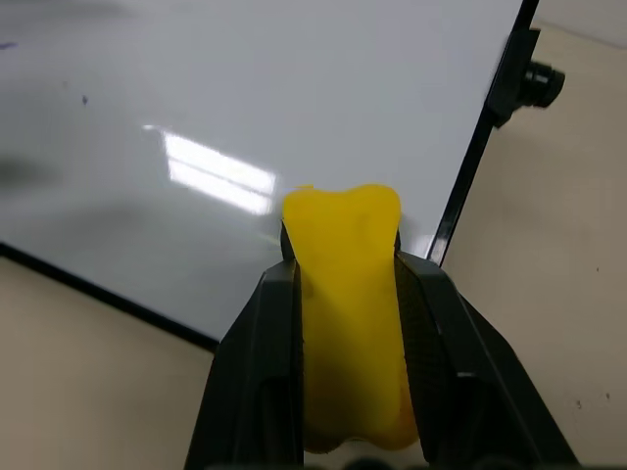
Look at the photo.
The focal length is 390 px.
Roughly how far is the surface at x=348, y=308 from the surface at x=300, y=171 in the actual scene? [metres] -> 0.058
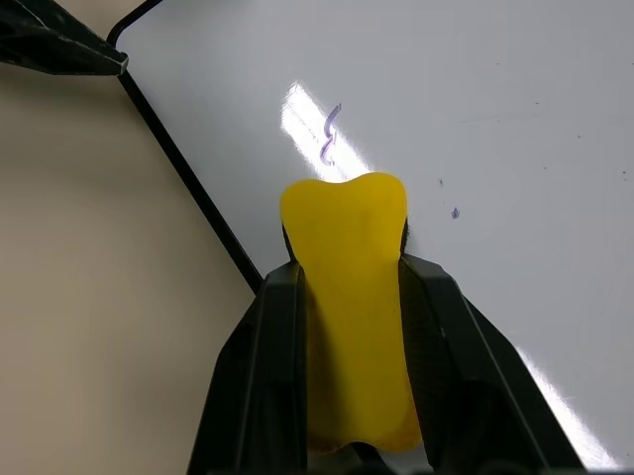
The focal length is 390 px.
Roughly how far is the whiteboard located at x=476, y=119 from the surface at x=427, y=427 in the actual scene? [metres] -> 0.092
